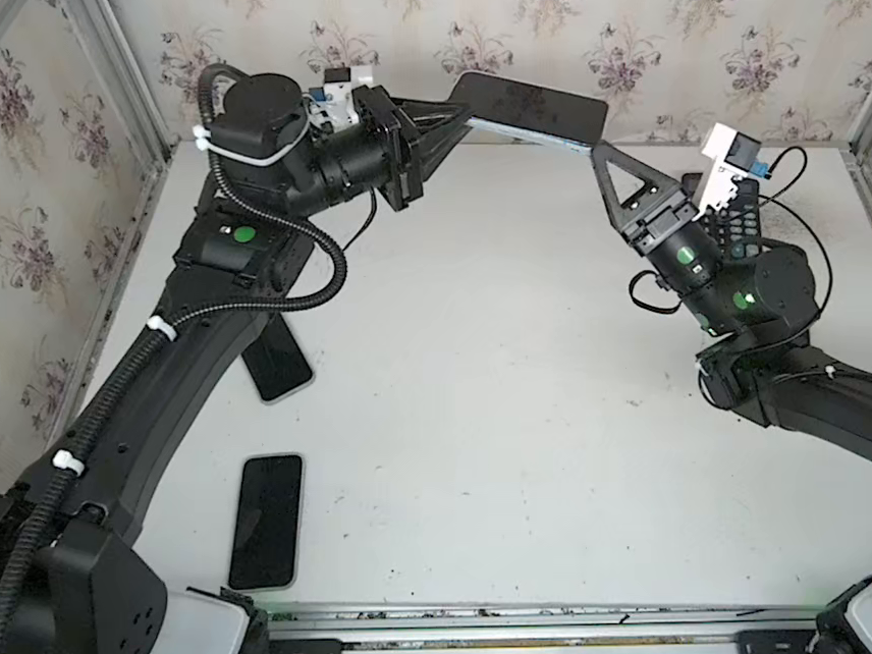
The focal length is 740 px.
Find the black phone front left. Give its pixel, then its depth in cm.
(265, 536), 82.0 cm
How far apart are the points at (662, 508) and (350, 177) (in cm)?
54.8
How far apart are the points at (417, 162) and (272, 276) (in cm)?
15.9
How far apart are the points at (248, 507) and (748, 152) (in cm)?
66.6
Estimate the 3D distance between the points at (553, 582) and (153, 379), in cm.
53.0
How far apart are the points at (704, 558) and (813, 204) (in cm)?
60.0
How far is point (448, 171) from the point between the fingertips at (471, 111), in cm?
6.1
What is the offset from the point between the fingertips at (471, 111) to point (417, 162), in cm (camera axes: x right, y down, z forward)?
-4.5, 5.0, -4.9
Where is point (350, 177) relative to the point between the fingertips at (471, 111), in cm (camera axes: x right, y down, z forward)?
-9.7, 6.5, -7.2
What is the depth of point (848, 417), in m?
0.562
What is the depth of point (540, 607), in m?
0.806
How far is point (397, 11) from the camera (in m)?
1.123
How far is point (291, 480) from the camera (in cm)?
86.7
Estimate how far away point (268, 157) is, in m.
0.532
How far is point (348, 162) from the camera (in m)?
0.610
